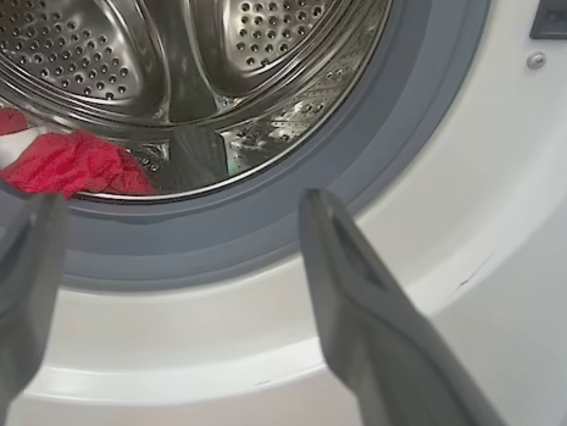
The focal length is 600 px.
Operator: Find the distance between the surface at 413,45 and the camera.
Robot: That's 0.290 m.
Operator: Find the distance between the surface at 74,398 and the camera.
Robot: That's 0.382 m.
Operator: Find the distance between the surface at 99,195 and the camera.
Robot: That's 0.378 m.
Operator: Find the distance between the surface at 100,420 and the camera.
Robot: That's 0.396 m.
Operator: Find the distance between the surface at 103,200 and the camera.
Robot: That's 0.378 m.
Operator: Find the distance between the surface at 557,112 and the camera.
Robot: That's 0.320 m.
